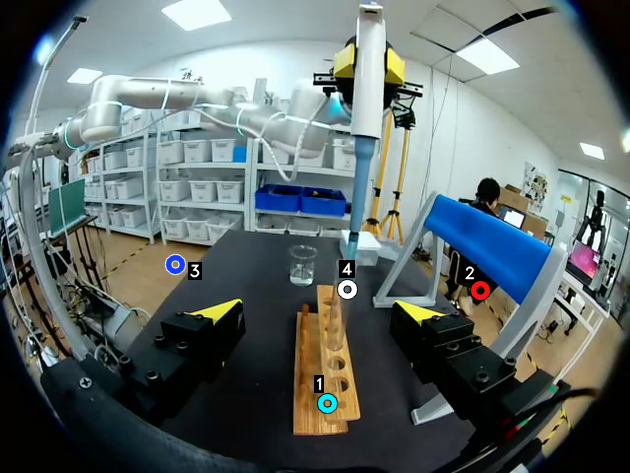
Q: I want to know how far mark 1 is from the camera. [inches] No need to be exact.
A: roughly 6 inches
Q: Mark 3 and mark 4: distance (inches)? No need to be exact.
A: roughly 84 inches
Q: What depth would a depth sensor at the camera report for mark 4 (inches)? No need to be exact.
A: roughly 8 inches
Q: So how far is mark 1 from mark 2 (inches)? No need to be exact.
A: roughly 75 inches
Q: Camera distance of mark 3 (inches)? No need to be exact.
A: roughly 67 inches
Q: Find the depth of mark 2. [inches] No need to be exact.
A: roughly 54 inches
